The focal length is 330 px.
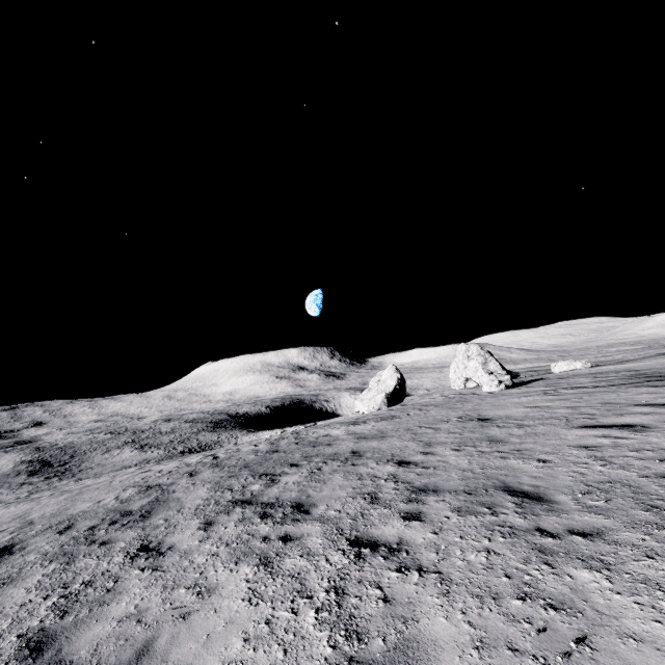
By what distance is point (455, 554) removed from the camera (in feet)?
13.6

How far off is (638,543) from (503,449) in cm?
465

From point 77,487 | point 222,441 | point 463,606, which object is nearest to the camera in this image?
point 463,606

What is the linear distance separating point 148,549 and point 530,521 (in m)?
6.39

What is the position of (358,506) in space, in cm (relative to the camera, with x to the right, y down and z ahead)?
(49, 325, 620)

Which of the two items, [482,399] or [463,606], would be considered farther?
[482,399]

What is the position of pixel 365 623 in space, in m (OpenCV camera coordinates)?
(0.33, 2.90, 3.30)

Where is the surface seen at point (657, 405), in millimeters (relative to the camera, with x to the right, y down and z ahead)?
(9865, 2226, 10102)

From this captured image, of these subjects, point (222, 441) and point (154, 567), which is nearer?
point (154, 567)

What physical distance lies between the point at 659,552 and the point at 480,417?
10.4 metres

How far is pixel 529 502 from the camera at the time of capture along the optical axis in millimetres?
5223

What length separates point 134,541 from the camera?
648 centimetres

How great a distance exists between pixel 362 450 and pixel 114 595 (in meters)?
7.66

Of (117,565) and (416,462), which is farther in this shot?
(416,462)

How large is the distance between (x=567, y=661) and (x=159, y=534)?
683 cm

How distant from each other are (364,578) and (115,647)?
2820mm

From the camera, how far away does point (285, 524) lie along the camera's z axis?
6.03 m

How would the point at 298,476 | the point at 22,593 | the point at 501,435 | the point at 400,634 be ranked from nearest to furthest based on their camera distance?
the point at 400,634
the point at 22,593
the point at 298,476
the point at 501,435

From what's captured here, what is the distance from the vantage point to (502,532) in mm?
4453

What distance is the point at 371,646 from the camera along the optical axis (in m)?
3.02

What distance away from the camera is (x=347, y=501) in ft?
21.6

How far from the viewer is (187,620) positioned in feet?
12.7

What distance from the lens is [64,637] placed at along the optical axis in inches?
156
